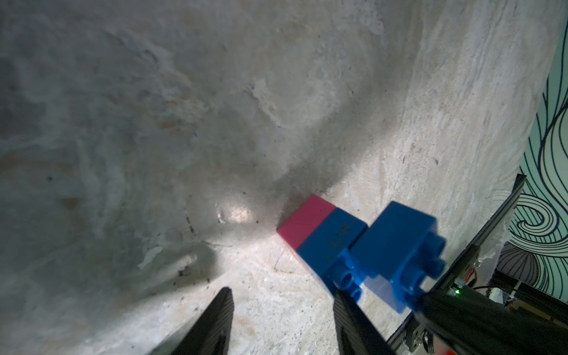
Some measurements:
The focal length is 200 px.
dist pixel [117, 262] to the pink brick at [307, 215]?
About 3.4 in.
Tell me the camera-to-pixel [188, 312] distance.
4.0 in from the camera.
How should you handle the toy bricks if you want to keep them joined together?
Grip them gently by their flat sides and avoid twisting or pulling, so they don't come apart.
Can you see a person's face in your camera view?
No, there's no face in view.
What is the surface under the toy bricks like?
The toy bricks are over a grey, mottled and worn-looking surface.
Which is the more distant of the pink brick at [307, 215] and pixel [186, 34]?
My answer is the pink brick at [307, 215].
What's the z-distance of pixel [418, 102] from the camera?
That's 5.9 in.
